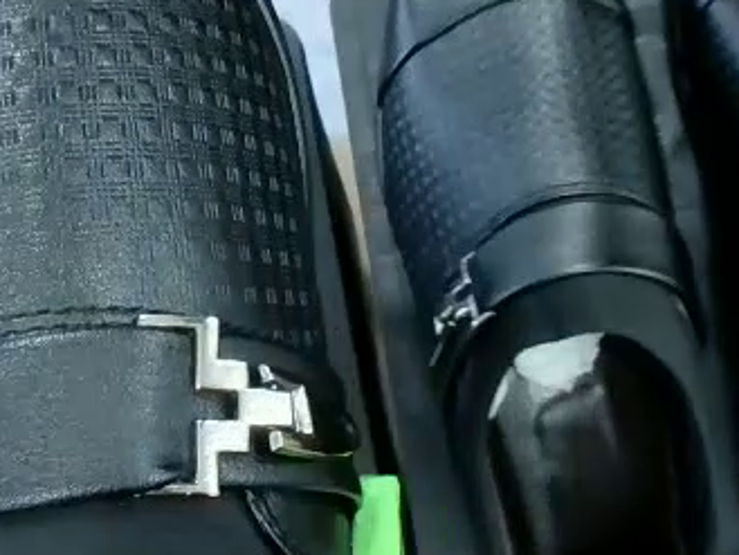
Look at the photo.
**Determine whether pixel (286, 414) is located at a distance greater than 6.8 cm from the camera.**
Yes

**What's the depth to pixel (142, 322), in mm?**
97 mm

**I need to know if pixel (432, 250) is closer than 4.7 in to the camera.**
No

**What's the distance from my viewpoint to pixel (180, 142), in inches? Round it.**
4 in

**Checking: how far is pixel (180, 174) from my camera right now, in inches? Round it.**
4 in

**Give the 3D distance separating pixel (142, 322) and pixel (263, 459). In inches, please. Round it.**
1 in

